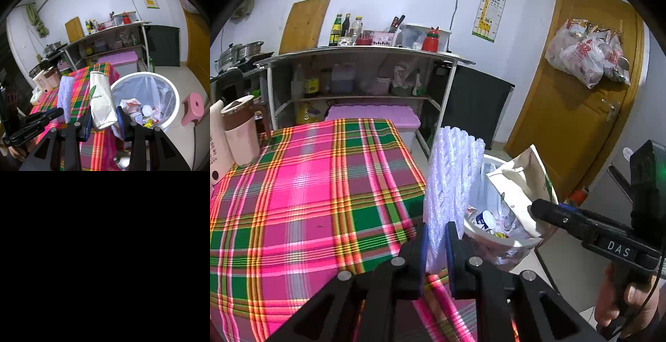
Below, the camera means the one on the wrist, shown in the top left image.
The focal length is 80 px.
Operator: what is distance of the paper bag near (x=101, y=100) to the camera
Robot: roughly 109 millimetres
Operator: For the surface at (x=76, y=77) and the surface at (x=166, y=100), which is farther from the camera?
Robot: the surface at (x=76, y=77)
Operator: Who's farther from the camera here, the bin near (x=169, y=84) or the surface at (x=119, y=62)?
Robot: the surface at (x=119, y=62)
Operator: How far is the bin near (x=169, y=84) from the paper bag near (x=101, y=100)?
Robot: roughly 245 millimetres
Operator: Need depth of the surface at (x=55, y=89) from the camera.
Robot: roughly 487 millimetres
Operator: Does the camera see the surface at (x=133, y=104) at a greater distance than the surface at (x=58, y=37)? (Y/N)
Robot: N
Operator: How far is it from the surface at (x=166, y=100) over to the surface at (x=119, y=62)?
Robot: roughly 719 millimetres
